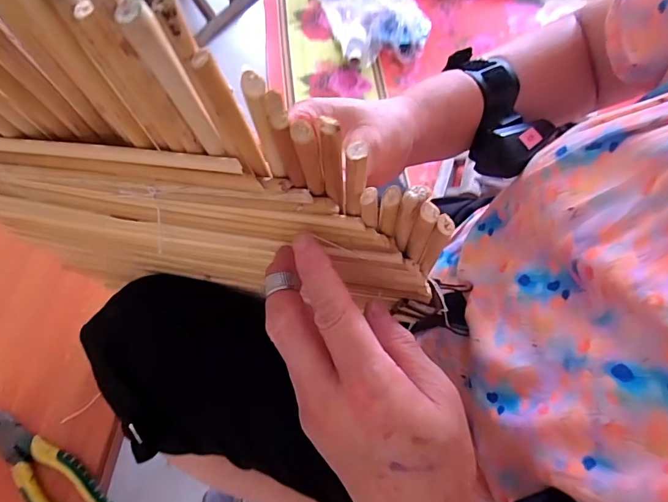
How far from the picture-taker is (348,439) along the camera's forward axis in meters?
0.187

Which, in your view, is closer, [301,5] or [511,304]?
[511,304]

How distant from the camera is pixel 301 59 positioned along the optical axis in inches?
40.95

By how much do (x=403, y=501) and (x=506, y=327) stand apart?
155 millimetres

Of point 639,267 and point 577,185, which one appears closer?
point 639,267

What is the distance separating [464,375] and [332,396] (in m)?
0.176

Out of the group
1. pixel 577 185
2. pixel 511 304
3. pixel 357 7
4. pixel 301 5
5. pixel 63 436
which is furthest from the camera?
pixel 301 5

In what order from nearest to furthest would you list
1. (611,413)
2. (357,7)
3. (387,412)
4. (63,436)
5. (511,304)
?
(387,412)
(611,413)
(511,304)
(63,436)
(357,7)

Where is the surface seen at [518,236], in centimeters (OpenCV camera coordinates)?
(13.1, -1.0, 31.9)

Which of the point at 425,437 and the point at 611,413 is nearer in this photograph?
the point at 425,437

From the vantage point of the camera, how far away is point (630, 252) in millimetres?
226

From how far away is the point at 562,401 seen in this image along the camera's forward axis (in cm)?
24.1

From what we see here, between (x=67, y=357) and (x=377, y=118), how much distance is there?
440mm

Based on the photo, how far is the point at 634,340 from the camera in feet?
0.716

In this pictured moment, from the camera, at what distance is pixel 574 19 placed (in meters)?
0.373

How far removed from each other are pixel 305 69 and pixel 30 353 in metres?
0.853

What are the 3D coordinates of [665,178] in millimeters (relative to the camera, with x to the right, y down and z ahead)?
(157, -34, 219)

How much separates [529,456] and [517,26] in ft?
4.190

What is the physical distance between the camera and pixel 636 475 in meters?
0.198

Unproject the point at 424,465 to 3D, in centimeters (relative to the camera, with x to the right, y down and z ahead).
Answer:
(3.8, 9.2, 18.2)

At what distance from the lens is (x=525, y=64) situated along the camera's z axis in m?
0.362

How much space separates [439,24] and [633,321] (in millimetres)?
1155

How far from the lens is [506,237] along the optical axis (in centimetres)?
33.4
